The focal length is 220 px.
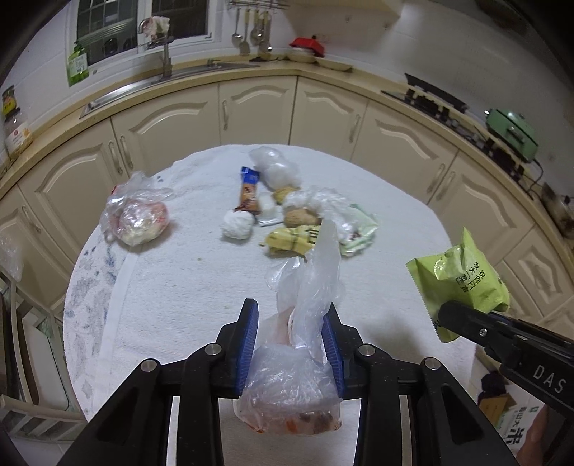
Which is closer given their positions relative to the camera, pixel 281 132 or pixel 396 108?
pixel 396 108

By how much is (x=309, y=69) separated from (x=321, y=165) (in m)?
0.847

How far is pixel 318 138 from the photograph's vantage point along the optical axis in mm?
978

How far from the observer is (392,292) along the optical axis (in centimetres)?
23.6

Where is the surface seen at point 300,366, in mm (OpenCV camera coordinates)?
(6, 47, 83)

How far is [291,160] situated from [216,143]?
1.997 ft

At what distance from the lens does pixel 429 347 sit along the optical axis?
0.647 feet

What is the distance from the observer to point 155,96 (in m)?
0.508

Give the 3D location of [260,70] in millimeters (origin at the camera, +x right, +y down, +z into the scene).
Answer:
(-108, -734, 691)

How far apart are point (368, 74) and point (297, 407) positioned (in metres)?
1.549

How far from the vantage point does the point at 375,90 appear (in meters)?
0.681

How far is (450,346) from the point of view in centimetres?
19.6

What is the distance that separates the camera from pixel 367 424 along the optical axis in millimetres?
43

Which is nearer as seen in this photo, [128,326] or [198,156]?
[128,326]

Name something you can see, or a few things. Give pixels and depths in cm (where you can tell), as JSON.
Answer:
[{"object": "white-clothed round table", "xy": [172, 286], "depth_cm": 21.6}, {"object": "knotted clear bag", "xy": [140, 215]}, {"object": "clear plastic bag", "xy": [290, 387]}, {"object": "stove", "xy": [433, 99], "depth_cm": 55.9}, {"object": "tissue ball", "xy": [236, 224], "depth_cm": 24.5}, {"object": "sink", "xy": [165, 75], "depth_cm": 70.1}]

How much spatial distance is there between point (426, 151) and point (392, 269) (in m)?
0.645

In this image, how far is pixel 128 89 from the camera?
57.6 centimetres

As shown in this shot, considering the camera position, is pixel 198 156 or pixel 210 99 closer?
pixel 198 156
